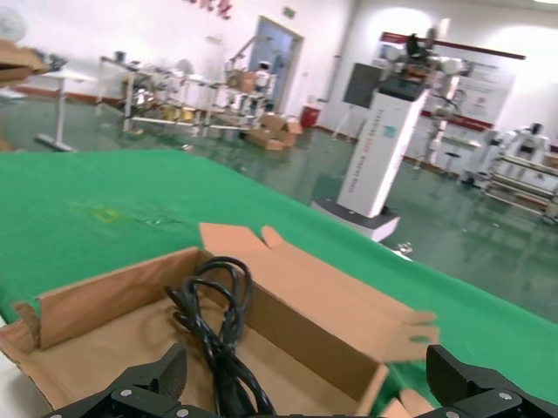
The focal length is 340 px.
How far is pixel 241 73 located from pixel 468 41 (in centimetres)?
401.9

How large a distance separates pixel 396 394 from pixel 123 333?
0.272m

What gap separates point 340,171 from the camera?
15.748ft

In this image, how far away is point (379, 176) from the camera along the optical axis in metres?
2.342

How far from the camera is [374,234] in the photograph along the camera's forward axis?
229.6 cm

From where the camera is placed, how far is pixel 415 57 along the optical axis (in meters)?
2.290

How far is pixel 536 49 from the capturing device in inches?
209.08

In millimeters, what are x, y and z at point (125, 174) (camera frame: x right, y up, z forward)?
(-315, 74, 692)

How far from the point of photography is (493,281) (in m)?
2.698

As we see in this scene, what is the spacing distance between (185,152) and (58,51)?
162.12 inches

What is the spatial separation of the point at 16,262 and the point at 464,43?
277.90 inches

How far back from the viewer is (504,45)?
5516 mm

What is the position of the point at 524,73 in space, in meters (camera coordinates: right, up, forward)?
(3.914, 2.213, 5.426)

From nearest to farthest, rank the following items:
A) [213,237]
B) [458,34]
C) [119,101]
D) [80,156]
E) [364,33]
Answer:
[213,237] → [80,156] → [119,101] → [458,34] → [364,33]

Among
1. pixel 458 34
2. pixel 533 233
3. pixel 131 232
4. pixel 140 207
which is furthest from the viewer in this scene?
pixel 458 34

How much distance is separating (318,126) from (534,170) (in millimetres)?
3805

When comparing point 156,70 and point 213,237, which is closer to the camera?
point 213,237

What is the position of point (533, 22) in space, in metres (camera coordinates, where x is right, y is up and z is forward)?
(3.951, 2.963, 5.296)

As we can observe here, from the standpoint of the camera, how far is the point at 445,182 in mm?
5729

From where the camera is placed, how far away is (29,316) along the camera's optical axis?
26.8 cm

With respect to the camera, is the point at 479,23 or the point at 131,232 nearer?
the point at 131,232

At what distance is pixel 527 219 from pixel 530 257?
1.852 meters

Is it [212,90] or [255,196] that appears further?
[212,90]
